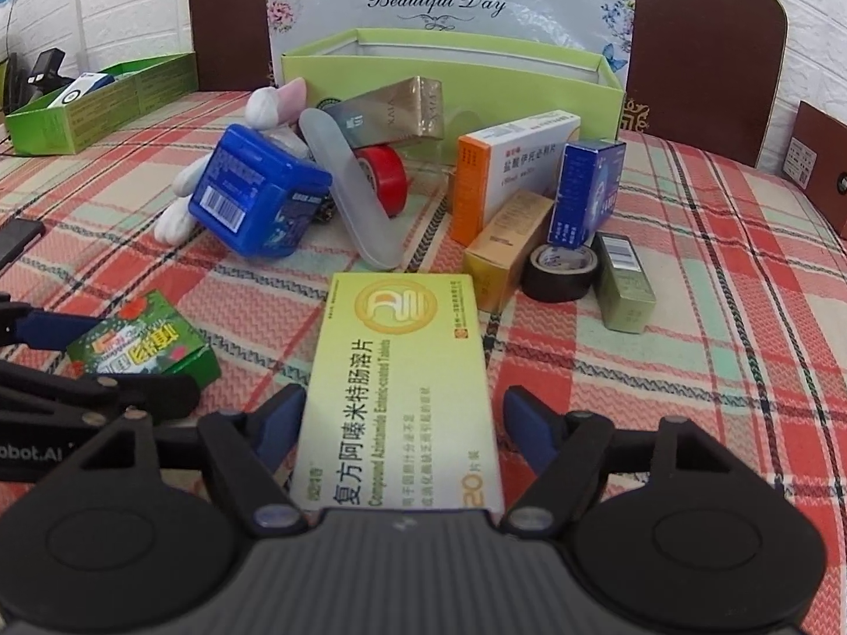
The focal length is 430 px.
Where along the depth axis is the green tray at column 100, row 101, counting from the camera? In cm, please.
Close to 43.6 centimeters.

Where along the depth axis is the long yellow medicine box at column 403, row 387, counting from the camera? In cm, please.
Close to 15.3 centimeters.

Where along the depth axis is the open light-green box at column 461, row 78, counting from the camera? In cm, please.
Close to 29.0 centimeters.

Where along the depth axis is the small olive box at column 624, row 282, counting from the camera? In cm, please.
Close to 20.0 centimeters.

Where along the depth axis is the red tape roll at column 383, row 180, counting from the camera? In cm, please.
Close to 25.7 centimeters.

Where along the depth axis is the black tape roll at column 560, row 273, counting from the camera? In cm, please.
Close to 21.1 centimeters.

